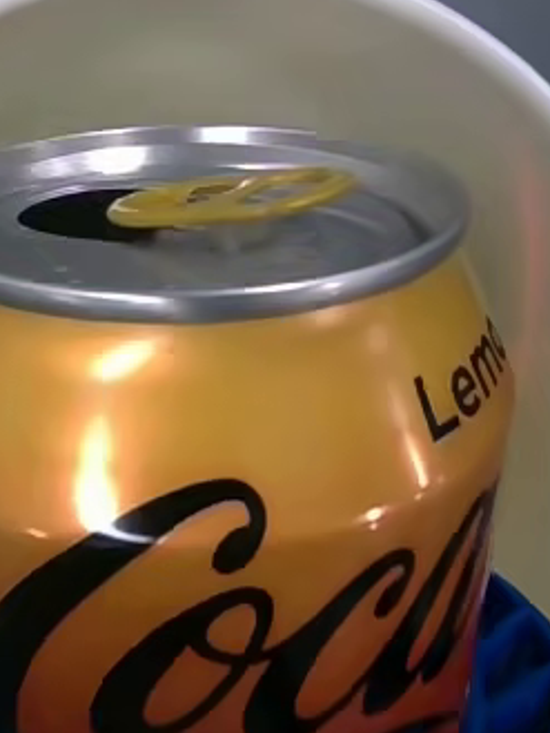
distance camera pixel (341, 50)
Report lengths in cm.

19.7 cm, roughly.

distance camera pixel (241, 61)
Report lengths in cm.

21.5 cm, roughly.

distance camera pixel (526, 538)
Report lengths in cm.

23.5 cm, roughly.

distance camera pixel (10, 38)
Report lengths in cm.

17.1 cm, roughly.

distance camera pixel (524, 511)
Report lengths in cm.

23.5 cm, roughly.

